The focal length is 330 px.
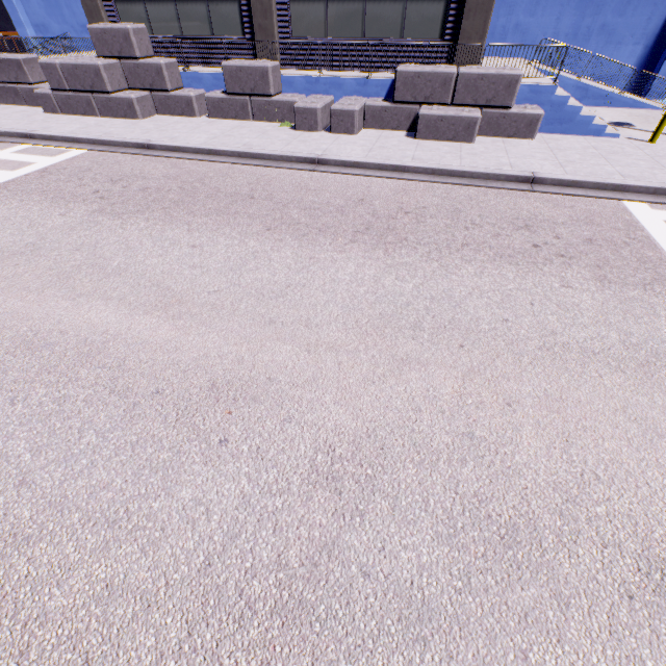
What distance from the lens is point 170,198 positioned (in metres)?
8.45

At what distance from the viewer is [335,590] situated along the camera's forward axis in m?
2.69

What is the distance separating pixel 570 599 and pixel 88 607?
3804 millimetres

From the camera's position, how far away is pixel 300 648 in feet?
8.01

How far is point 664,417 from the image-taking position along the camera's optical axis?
384 cm

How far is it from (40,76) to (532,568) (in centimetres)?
2363

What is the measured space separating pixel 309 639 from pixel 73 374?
160 inches

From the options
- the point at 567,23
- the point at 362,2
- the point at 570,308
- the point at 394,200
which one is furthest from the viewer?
the point at 567,23

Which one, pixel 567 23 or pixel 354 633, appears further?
pixel 567 23

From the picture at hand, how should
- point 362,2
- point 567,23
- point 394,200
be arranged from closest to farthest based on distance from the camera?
1. point 394,200
2. point 362,2
3. point 567,23

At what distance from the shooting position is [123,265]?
20.2ft

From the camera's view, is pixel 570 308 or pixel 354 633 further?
pixel 570 308

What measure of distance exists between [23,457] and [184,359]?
1859 millimetres

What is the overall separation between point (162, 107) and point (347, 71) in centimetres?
783

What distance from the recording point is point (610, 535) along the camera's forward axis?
2.97m

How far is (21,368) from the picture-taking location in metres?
4.38

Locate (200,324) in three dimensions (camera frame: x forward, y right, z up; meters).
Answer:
(5.00, -1.99, 0.13)

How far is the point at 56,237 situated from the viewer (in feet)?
22.8

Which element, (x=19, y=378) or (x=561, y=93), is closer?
(x=19, y=378)

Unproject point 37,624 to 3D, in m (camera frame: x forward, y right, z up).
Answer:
(2.54, -2.25, -2.22)

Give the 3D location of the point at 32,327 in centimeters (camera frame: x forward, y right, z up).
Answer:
(496, -447, 9)

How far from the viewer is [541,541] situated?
2.94 m

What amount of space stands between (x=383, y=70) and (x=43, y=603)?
56.3 feet
